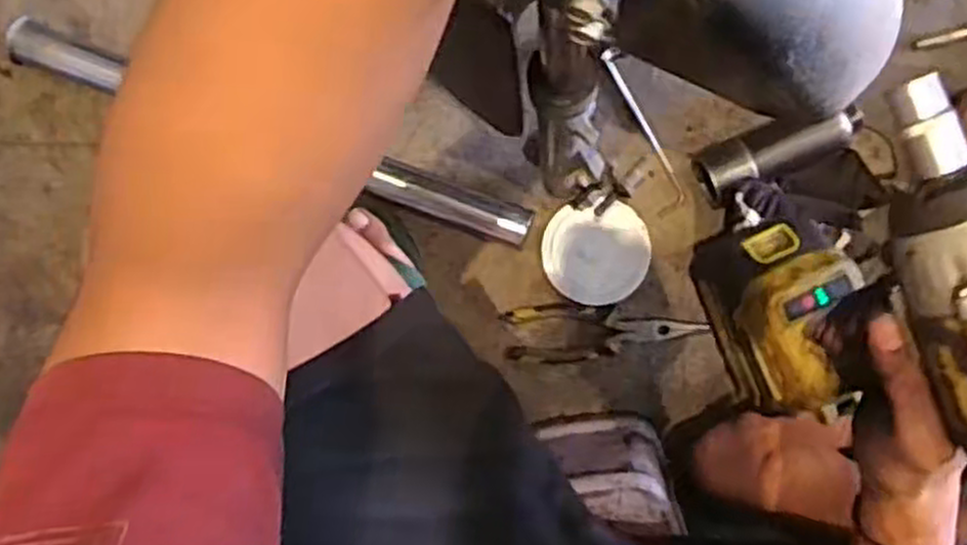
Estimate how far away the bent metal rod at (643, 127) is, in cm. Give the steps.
Opposite edges: (607, 48), (682, 201)
True size ≈ 16.1 cm
Size in pixels = √((682 - 607)² + (201 - 48)²) = 170 px
Focal length ≈ 810 px
Distance from the camera = focal length · true size / size in pixels = 810 · 16.1 / 170 = 76.7 cm
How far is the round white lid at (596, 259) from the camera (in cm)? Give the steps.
Opposite edges: (541, 252), (652, 252)
True size ≈ 10.6 cm
Size in pixels = 652 - 541 = 111 px
Distance from the camera = focal length · true size / size in pixels = 810 · 10.6 / 111 = 77.4 cm
